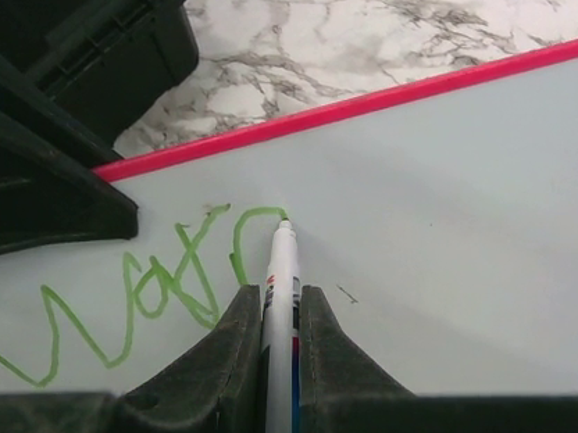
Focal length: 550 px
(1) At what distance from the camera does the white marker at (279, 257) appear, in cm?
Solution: Roughly 16.4 cm.
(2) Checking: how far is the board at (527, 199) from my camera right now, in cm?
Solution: Roughly 19.3 cm.
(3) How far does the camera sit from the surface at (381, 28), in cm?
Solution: Roughly 53.0 cm.
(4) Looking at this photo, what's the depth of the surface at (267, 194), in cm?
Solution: Roughly 18.7 cm.
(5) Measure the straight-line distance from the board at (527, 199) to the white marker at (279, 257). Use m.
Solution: Roughly 0.095 m.
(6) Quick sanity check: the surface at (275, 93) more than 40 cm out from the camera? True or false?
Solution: True.
